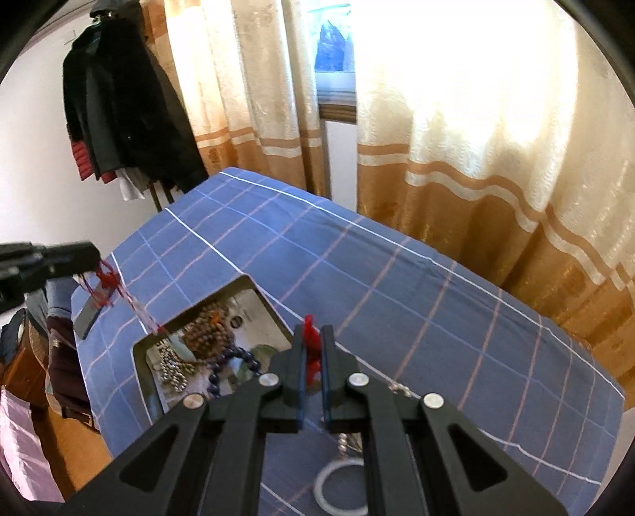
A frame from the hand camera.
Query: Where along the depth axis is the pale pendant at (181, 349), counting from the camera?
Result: Approximately 27.4 cm.
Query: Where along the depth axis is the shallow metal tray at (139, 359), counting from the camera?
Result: Approximately 25.7 cm.
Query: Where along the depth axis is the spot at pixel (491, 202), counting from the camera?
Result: Approximately 52.1 cm.
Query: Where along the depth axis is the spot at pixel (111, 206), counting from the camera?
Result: Approximately 104.7 cm.
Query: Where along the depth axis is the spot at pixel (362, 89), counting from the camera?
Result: Approximately 47.9 cm.
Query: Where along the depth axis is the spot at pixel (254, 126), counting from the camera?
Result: Approximately 75.4 cm.
